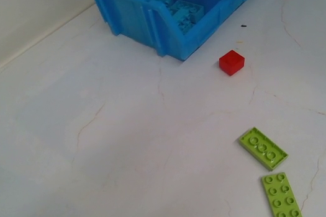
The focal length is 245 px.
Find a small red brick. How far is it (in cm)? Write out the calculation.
Location: (231, 62)
Edges: (221, 69), (241, 55)
Size in pixels = √((241 − 221)² + (69 − 55)²) = 24 px
True size ≈ 4.0 cm
Depth = focal length × true size / size in pixels = 245 × 4.0 / 24 = 40.8 cm
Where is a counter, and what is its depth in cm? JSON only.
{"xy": [109, 151], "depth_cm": 38.9}
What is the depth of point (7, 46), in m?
0.54
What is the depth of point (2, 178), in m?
0.39
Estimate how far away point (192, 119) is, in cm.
39.7
